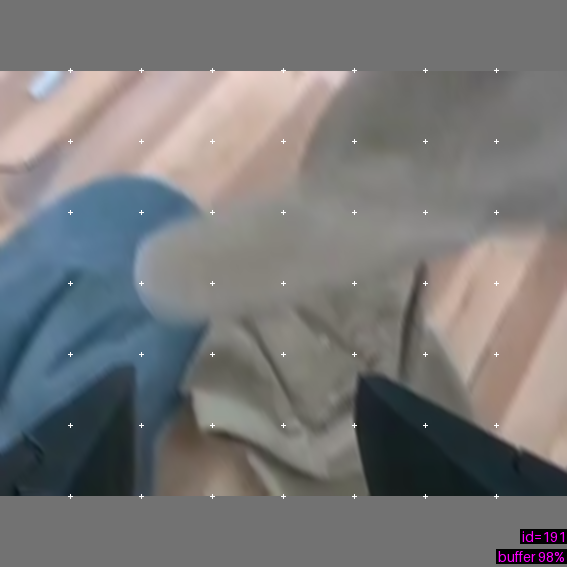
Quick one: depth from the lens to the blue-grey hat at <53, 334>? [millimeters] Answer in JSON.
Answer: {"estimate_mm": 323}
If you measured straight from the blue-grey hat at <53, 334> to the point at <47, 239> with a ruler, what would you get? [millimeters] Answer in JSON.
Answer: {"estimate_mm": 80}
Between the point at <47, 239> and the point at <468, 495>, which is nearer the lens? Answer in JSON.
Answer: {"estimate": "point at <468, 495>"}
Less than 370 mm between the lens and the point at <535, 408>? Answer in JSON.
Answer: {"estimate": false}
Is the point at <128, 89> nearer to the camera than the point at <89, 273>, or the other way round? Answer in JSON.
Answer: {"estimate": "point at <89, 273>"}
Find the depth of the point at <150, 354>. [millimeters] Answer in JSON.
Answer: {"estimate_mm": 347}
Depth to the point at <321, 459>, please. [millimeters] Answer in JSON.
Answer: {"estimate_mm": 412}
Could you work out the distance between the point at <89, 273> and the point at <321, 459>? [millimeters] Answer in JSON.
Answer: {"estimate_mm": 205}
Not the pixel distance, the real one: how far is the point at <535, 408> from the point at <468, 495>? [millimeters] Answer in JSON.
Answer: {"estimate_mm": 492}
